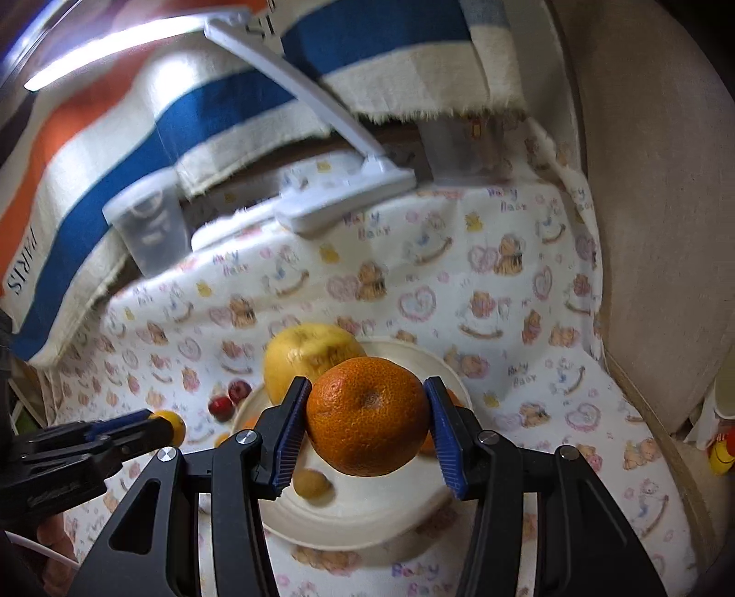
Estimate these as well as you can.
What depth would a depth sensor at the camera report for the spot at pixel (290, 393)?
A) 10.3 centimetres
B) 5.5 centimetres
A
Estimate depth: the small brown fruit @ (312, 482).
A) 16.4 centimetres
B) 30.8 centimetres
A
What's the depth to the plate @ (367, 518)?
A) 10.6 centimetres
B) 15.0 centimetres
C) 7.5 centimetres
B
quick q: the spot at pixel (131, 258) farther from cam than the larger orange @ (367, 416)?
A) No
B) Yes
B
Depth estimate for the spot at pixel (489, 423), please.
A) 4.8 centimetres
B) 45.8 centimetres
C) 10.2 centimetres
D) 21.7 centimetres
D
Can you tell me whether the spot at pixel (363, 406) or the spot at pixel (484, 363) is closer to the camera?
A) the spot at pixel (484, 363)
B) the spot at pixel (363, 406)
B
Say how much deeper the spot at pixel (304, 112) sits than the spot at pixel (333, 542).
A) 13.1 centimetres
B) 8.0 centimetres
A
